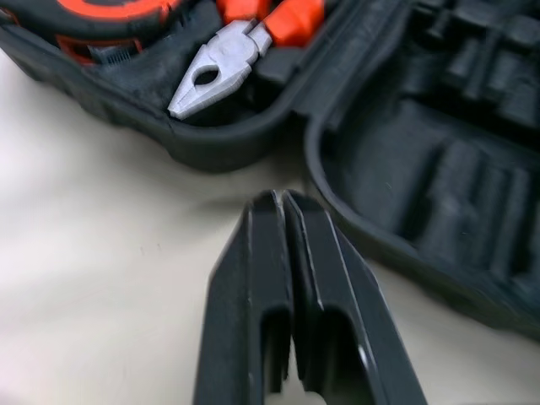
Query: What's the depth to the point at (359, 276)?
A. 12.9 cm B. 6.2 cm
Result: B.
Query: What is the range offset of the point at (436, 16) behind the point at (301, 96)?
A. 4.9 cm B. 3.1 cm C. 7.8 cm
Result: B.
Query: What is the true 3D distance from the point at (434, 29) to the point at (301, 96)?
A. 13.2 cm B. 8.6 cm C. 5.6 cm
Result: B.
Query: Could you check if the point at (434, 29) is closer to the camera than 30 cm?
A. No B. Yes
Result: B.
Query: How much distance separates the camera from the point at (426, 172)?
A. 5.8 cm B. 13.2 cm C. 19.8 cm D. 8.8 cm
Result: B.
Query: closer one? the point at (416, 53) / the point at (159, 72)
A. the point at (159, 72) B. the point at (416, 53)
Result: A.
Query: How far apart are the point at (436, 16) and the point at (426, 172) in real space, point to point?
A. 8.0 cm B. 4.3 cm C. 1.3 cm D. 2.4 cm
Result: A.
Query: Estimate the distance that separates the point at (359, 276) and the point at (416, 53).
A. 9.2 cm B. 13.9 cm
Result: B.
